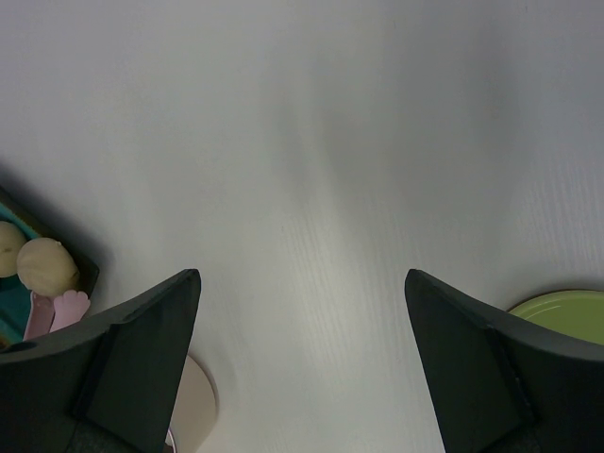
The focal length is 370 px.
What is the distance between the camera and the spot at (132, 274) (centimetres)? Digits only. 35.5
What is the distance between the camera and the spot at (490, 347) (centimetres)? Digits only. 8.2
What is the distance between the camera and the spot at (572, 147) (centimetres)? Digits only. 21.5
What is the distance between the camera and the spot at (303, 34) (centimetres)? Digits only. 25.6
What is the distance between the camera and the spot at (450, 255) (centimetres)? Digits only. 25.0
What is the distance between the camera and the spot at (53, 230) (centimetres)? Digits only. 36.4
